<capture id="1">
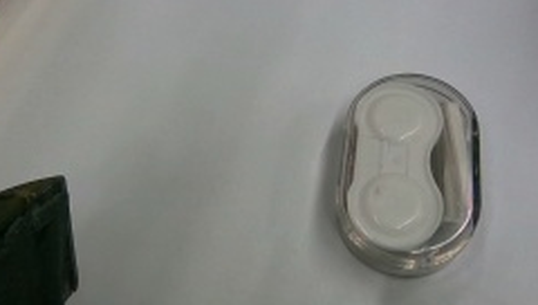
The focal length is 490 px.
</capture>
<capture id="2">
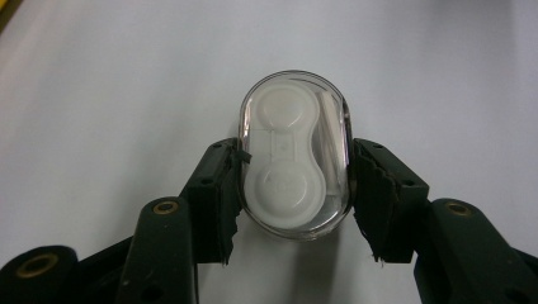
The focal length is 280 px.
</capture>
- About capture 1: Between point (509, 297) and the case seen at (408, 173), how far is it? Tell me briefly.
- Measured in 3D, the distance from the case seen at (408, 173) to point (509, 297) is 0.047 m.
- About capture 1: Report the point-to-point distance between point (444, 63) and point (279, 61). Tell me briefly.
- Taking depth into account, point (444, 63) and point (279, 61) are 0.063 m apart.
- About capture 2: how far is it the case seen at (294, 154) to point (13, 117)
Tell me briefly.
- Taking depth into account, the case seen at (294, 154) and point (13, 117) are 0.154 m apart.
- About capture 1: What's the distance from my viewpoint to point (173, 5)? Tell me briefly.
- The z-distance from the camera to point (173, 5) is 0.210 m.
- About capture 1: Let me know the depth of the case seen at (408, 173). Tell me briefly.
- The range from the camera to the case seen at (408, 173) is 0.143 m.
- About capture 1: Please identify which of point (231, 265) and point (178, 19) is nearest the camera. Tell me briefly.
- Between point (231, 265) and point (178, 19), the one more in the foreground is point (231, 265).
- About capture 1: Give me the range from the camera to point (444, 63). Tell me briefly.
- Measured from the camera, point (444, 63) is 0.185 m away.
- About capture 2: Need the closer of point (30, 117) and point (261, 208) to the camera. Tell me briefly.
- Of point (30, 117) and point (261, 208), the camera is closer to point (261, 208).
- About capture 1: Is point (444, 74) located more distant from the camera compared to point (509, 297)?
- yes
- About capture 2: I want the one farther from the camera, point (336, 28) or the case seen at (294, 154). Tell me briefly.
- Of point (336, 28) and the case seen at (294, 154), the one sitting further away is point (336, 28).
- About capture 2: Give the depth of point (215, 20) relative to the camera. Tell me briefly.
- From where the picture was taken, point (215, 20) is about 0.161 m away.
